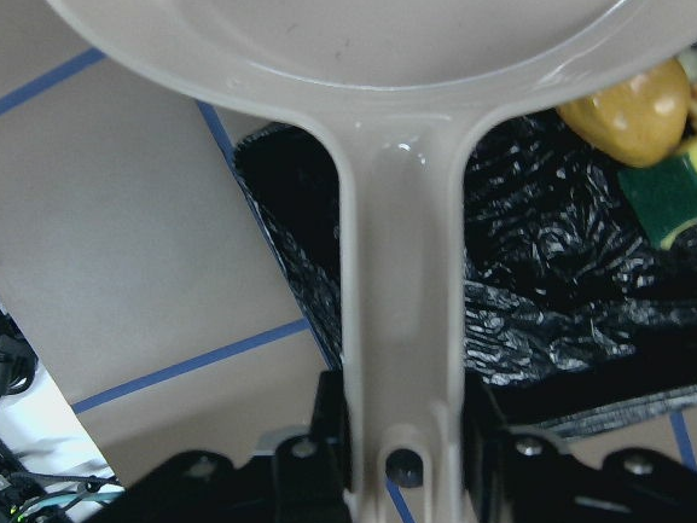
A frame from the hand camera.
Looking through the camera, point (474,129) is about 0.144 metres away.
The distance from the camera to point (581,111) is 0.315 metres.
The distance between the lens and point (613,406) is 0.375 metres.
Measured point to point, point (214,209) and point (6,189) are 0.165 metres apart.
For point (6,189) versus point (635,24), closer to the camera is point (635,24).
